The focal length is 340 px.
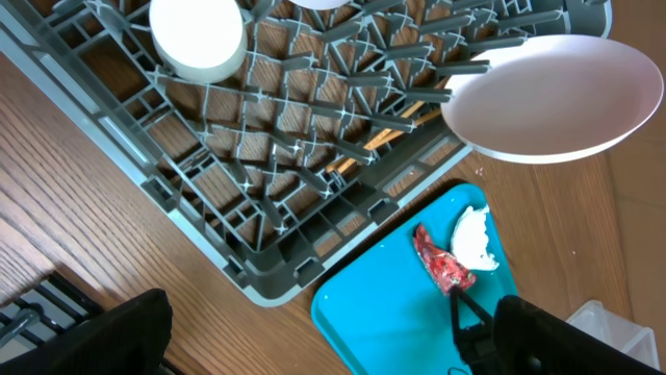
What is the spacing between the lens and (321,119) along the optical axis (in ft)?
1.27

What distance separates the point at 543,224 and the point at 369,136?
40.5 cm

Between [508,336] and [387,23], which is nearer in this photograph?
[508,336]

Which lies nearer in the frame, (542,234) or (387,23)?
(387,23)

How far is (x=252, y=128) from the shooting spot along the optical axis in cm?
36.1

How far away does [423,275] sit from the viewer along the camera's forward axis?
51.3 centimetres

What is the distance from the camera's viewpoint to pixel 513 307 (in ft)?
0.28

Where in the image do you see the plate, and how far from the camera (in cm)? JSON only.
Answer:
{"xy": [552, 99], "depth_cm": 33.6}

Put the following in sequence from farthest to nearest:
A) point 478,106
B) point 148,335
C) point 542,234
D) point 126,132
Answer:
point 542,234
point 478,106
point 126,132
point 148,335

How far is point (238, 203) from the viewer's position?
0.37 meters

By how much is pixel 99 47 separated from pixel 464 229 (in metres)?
0.48

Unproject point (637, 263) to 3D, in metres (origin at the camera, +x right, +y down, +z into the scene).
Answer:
(0.633, 0.155, 0.698)

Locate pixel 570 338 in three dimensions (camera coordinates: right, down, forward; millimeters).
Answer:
(48, 30, 68)

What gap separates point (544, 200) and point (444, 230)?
213mm

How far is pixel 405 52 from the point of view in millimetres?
341

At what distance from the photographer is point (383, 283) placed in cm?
48.9

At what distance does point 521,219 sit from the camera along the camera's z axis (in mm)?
566

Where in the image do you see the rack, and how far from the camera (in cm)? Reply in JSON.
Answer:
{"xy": [272, 209], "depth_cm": 35.5}

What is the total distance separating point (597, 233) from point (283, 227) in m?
0.66
